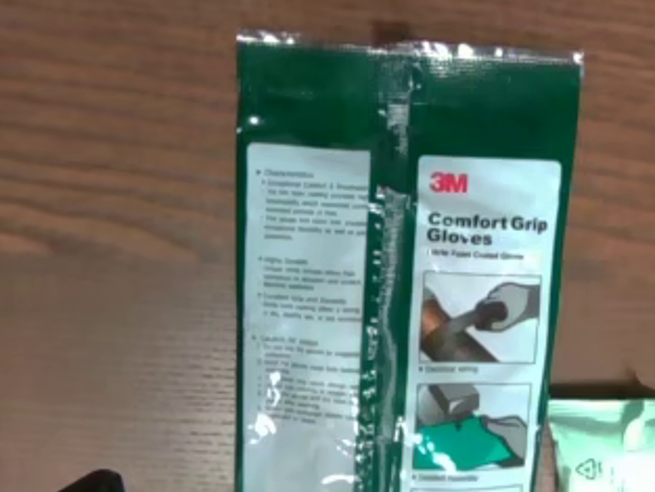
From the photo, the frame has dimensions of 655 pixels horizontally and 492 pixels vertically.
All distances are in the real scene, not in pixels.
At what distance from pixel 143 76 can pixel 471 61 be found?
0.436ft

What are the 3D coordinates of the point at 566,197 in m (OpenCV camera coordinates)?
(0.101, -0.020, 0.278)

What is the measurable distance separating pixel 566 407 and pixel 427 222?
10.6 cm

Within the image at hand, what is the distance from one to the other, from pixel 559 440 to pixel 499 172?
12.2 cm

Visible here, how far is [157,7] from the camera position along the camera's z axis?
0.28 m

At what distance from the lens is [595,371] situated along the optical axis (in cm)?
29.9

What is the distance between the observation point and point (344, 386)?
28.7 cm

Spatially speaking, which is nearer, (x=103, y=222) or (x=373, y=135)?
(x=373, y=135)

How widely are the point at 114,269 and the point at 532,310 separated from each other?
17.9 cm

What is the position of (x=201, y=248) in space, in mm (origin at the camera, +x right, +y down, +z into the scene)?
(-52, 1, 297)

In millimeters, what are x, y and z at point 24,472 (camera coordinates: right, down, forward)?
(-134, 101, 316)

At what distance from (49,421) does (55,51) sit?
0.516 feet

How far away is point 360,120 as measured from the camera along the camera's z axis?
0.28 m

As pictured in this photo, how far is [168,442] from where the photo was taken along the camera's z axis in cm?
31.1

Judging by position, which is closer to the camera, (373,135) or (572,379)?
(373,135)

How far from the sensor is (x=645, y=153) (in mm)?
283

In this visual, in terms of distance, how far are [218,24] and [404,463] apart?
0.20 m

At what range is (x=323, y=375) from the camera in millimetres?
288

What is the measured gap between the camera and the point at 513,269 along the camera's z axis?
279mm

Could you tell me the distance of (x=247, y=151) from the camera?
0.28 meters

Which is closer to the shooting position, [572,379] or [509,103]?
[509,103]
